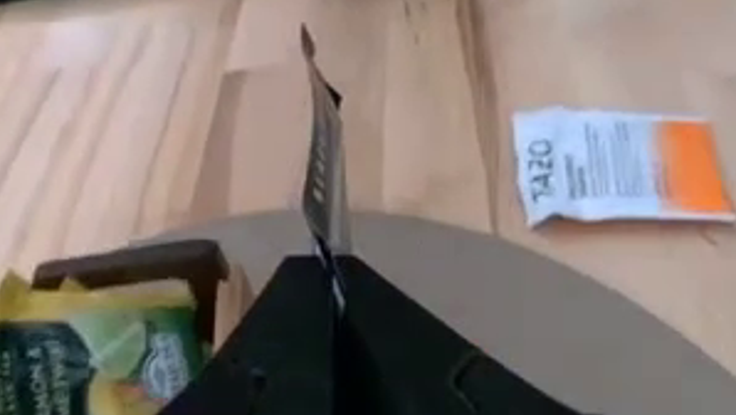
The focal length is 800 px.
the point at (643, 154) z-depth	35.8 cm
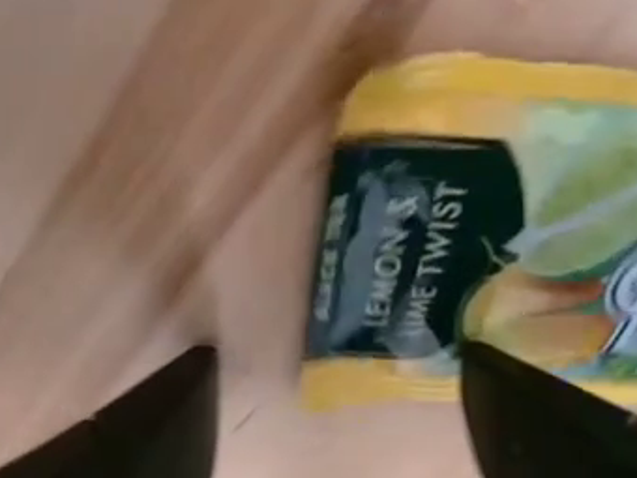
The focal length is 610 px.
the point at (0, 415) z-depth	9.1 cm
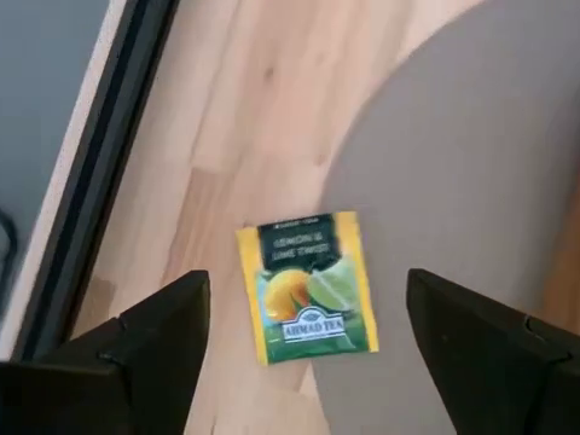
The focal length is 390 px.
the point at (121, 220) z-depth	21.8 cm
